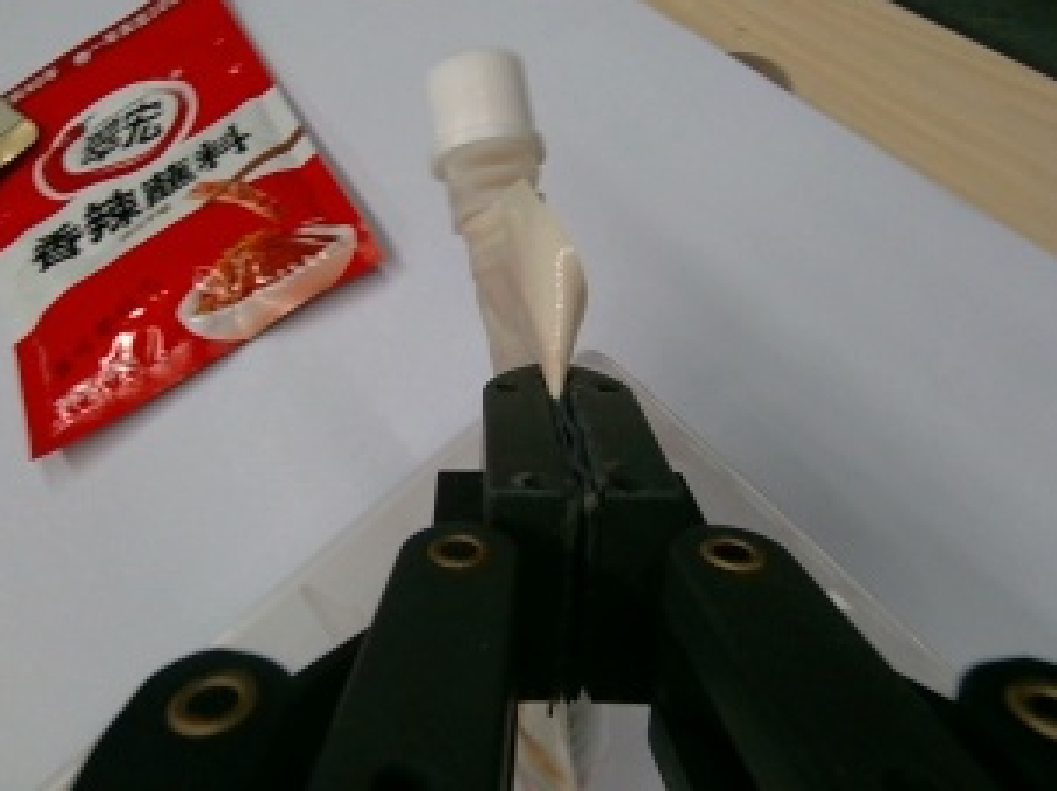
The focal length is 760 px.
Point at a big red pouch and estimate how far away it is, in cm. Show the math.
Location: (173, 222)
Edge pixels: (6, 285), (291, 114)
Size in the image = sqrt((291 - 6)**2 + (285 - 114)**2) = 332 px
Real size ~ 15.1 cm
Depth = focal length * real size / size in the image = 760 * 15.1 / 332 = 34.6 cm
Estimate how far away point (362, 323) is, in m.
0.301
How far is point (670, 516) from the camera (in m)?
0.076
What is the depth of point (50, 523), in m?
0.289
